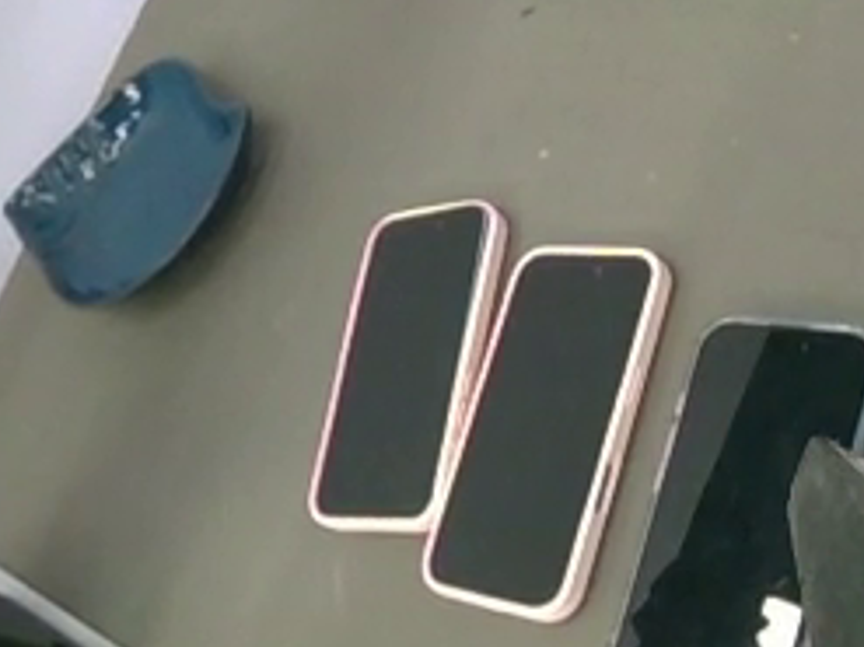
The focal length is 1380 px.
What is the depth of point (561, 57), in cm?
64.3
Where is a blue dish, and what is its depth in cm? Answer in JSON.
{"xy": [145, 173], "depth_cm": 80.0}
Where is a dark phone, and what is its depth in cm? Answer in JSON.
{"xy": [425, 295], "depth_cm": 62.3}
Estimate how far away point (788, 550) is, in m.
0.461
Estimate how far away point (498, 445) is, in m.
0.558
